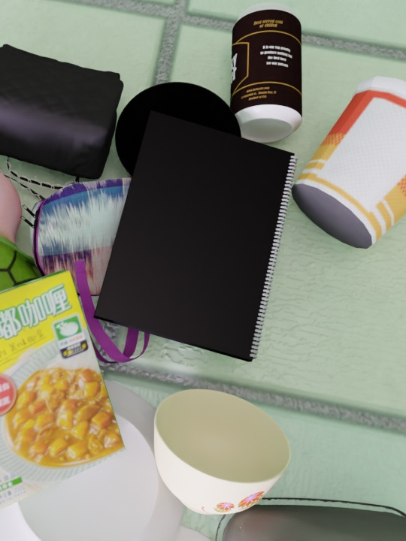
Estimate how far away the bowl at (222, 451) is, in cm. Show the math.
Edges: (153, 451), (290, 451)
Actual size ≈ 12.0 cm
Size in the image = 290 - 153 = 137 px
Focal length ≈ 690 px
Depth = focal length · actual size / size in the image = 690 · 12.0 / 137 = 60.4 cm
